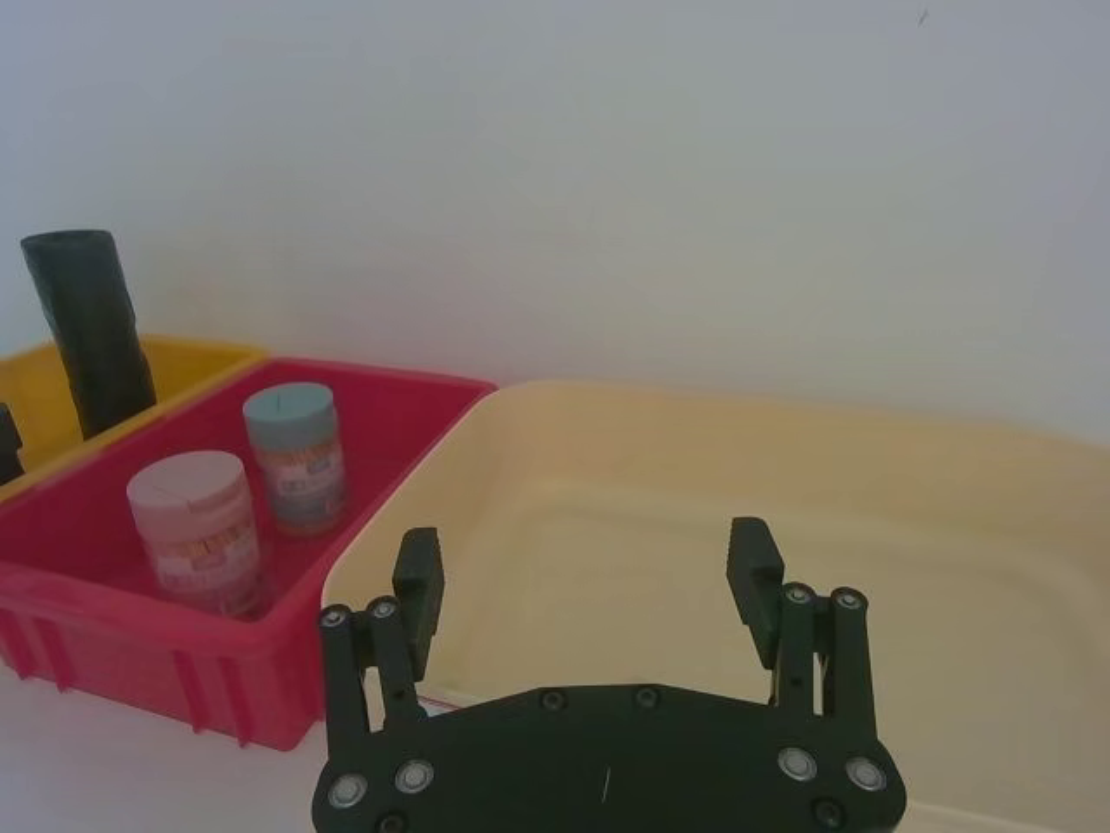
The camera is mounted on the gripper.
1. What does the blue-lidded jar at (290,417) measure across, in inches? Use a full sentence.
The width across the blue-lidded jar at (290,417) works out to 1.7 inches.
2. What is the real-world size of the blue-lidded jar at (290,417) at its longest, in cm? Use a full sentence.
The actual length of the blue-lidded jar at (290,417) is close to 8.6 centimeters.
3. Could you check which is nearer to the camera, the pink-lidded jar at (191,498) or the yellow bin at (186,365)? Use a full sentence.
The pink-lidded jar at (191,498) and the yellow bin at (186,365) differ in depth, and the closer of them is the pink-lidded jar.
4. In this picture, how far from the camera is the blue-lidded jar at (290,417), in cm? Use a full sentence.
The z-distance from the camera to the blue-lidded jar at (290,417) is 36.4 centimeters.
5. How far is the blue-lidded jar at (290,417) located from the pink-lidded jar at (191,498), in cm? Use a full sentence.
Taking depth into account, the blue-lidded jar at (290,417) and the pink-lidded jar at (191,498) are 8.0 centimeters apart.
